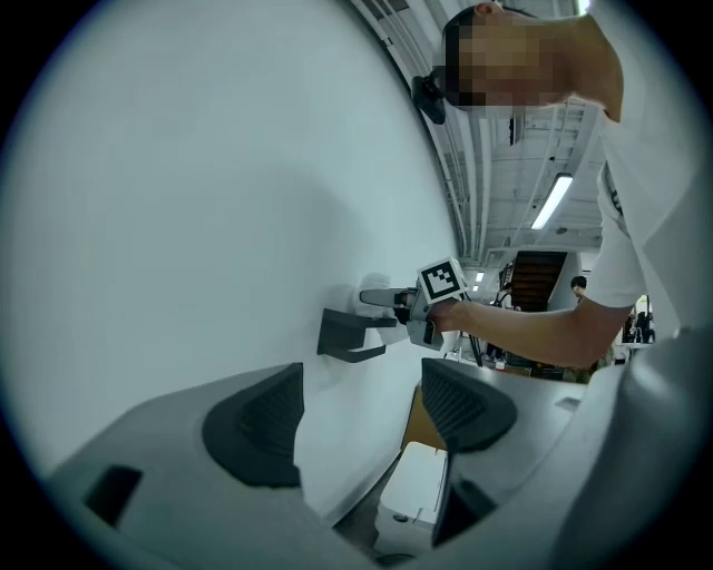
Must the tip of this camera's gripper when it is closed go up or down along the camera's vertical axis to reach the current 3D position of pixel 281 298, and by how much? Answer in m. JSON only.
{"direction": "up", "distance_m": 0.029}

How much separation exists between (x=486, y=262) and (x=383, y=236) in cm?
453.7

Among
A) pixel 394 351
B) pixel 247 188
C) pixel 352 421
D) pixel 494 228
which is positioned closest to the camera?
pixel 247 188

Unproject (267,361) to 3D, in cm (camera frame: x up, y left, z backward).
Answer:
(-12.5, 14.7, -23.9)

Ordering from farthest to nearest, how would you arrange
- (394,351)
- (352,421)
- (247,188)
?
(394,351) → (352,421) → (247,188)

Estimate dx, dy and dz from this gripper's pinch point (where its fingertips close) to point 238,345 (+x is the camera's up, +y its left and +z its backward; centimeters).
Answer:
(-3.5, 18.0, -9.3)

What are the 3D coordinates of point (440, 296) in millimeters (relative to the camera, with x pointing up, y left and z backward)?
(-21, -134, -260)

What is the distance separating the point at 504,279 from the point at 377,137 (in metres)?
5.414

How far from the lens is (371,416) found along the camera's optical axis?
531 millimetres

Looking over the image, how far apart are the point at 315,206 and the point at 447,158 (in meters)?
1.861

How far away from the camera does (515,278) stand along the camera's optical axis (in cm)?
335.4

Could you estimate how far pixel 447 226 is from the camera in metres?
1.884

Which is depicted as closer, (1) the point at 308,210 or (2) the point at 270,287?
(2) the point at 270,287

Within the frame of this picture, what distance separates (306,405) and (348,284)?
28.7cm

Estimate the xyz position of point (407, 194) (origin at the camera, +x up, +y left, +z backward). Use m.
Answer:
(0.431, -0.230, -0.733)

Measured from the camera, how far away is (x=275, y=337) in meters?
0.253

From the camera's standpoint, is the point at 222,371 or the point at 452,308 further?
the point at 452,308

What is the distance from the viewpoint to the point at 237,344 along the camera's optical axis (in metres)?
0.202

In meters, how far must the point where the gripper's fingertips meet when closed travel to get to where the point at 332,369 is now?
0.301

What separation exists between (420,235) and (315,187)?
2.457ft

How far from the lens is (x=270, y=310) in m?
0.246

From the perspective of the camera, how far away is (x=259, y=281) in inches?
9.06

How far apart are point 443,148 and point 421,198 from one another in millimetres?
933

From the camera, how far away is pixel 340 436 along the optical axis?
388mm

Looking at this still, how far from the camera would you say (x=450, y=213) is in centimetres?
217.6

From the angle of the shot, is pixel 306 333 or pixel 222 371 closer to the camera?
pixel 222 371

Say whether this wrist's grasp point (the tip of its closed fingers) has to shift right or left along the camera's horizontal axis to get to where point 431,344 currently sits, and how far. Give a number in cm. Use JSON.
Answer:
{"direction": "right", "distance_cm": 12.6}
